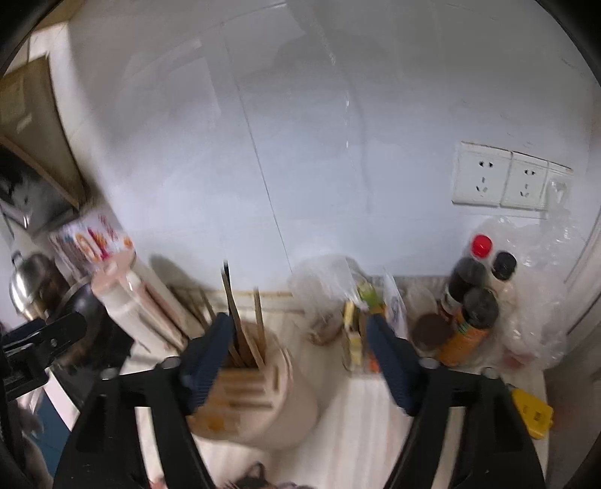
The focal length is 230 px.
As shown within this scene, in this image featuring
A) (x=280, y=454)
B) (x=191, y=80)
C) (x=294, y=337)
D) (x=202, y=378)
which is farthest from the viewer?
(x=294, y=337)

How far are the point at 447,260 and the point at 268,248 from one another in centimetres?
29.8

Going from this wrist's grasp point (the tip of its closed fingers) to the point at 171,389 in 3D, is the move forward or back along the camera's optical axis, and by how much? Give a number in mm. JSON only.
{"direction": "back", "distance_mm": 70}

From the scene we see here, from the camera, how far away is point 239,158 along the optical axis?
0.270m

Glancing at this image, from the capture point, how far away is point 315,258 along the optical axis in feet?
1.200

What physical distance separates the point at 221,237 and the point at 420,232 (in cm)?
31.8

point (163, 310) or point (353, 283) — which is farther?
point (163, 310)

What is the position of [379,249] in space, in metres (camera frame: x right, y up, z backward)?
(0.124, 0.012, -0.331)

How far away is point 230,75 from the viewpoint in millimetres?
190

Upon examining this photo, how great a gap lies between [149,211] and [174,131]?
0.608 ft

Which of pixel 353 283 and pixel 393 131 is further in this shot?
pixel 353 283

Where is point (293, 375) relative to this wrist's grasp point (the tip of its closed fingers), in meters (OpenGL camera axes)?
(-0.004, -0.078, -0.072)

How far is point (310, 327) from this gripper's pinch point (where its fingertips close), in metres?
0.327

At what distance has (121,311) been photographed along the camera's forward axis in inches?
13.07

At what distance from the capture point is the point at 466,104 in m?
0.157

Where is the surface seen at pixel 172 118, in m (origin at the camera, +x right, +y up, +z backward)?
(-0.166, 0.184, -0.233)

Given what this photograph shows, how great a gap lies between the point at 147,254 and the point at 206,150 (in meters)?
0.347

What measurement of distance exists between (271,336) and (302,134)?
0.225 m

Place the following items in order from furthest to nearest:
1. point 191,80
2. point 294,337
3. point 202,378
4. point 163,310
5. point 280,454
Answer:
point 294,337, point 163,310, point 280,454, point 191,80, point 202,378

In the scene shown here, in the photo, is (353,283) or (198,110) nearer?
(198,110)

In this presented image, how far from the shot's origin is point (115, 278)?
318mm

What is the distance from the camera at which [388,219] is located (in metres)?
0.292

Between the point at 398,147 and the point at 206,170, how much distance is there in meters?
0.249

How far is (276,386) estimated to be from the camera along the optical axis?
0.619ft

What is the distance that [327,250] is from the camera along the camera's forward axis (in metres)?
0.354

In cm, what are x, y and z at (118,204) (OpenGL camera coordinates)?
(-37.5, 11.1, -36.7)

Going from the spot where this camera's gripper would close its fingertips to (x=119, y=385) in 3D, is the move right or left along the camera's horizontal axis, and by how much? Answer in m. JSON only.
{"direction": "left", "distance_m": 0.069}
